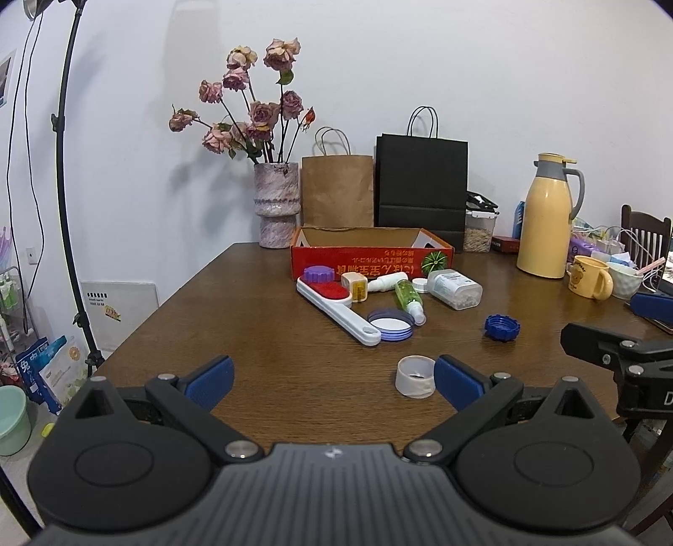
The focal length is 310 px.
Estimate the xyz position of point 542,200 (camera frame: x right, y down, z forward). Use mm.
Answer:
(498, -192, 615)

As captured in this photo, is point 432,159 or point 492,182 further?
point 492,182

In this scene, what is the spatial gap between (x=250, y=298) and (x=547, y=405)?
0.500 meters

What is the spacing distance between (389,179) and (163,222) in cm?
74.3

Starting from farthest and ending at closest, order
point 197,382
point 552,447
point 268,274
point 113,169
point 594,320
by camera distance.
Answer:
point 113,169 > point 268,274 > point 594,320 > point 197,382 > point 552,447

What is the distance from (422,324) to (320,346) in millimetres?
157

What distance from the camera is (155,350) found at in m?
0.358

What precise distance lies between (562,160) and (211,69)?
1034 mm

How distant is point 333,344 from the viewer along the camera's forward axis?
0.394m

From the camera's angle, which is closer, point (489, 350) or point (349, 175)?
point (489, 350)

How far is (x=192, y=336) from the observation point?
1.312 feet

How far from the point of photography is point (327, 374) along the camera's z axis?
13.19 inches

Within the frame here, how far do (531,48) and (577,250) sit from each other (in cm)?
74.3

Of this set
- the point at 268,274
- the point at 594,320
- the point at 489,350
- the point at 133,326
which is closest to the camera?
the point at 489,350

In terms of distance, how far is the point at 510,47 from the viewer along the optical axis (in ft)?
2.359

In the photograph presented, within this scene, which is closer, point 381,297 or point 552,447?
point 552,447

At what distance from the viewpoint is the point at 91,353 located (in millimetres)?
718

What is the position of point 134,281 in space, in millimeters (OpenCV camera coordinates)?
(-753, 3, 1009)

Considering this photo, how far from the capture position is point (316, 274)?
0.516 m

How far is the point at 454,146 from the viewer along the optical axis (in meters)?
0.762

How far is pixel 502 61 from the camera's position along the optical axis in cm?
74.3

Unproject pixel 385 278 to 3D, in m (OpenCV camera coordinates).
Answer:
(0.091, -0.004, 0.557)

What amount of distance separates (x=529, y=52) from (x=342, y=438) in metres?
1.247
